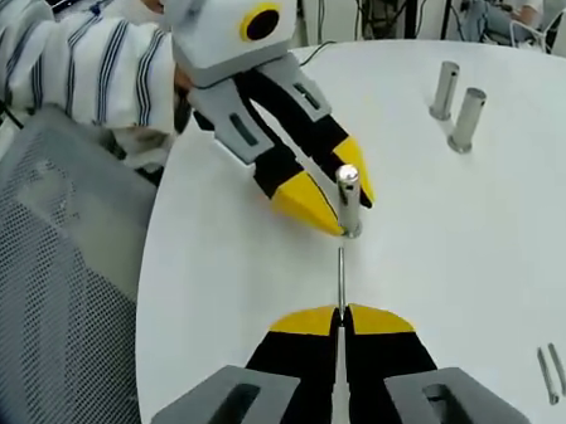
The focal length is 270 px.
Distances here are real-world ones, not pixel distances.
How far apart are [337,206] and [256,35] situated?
0.457ft

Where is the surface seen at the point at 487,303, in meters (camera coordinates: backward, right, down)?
(-0.135, 0.134, 0.068)

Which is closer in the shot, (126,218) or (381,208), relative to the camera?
(381,208)

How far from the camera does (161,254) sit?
8.51 inches

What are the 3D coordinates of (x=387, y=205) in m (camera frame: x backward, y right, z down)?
(-0.197, 0.081, -0.004)

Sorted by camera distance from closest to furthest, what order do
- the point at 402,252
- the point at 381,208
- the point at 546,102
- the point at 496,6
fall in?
1. the point at 402,252
2. the point at 381,208
3. the point at 546,102
4. the point at 496,6

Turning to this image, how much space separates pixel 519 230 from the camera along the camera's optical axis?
15.2 cm

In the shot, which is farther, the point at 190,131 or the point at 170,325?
the point at 190,131

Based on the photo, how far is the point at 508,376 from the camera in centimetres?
10.1

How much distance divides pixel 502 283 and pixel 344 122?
0.699 ft

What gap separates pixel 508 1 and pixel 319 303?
156.81 inches

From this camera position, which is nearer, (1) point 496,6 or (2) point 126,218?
(2) point 126,218

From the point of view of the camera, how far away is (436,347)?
0.13 m

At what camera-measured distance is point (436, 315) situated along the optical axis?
143mm

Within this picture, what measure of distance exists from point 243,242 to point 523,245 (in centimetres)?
22.5

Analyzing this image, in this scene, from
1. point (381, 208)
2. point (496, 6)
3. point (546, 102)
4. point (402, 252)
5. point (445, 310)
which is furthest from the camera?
point (496, 6)

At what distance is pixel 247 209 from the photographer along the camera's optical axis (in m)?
0.22

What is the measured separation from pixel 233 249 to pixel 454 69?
0.26 meters

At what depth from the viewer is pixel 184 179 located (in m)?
0.26

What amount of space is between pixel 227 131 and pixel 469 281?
188 mm

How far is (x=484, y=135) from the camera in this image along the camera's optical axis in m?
0.21

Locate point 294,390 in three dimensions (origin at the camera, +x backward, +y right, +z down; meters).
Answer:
(-0.053, 0.001, 0.043)

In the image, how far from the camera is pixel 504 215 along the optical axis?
16.4 cm
